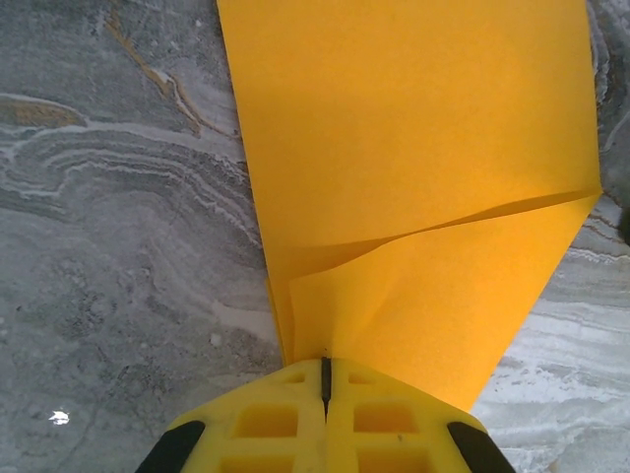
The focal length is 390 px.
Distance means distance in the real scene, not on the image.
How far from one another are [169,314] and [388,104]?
6.8 cm

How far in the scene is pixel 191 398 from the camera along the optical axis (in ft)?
0.283

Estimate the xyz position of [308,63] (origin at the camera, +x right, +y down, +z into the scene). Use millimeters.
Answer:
(-2, -38, 84)

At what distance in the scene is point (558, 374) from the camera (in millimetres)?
118

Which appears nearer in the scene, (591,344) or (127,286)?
(127,286)

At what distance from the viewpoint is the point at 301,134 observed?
8.5cm

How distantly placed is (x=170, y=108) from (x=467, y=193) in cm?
7.3

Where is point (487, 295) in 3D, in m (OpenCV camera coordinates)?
(0.045, 0.016, 0.104)

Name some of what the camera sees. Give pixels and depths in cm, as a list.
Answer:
- paper (413, 149): 9.3 cm

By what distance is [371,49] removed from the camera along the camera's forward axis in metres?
0.087

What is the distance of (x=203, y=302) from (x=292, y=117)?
45mm

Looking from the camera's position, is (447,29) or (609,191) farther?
(609,191)

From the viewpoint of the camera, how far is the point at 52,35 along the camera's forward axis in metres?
0.071

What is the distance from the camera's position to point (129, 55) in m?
0.075

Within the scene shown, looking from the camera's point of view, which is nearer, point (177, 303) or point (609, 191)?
point (177, 303)

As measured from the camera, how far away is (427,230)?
9.7cm

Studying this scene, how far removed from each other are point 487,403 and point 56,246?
116 mm

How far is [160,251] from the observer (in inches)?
3.18
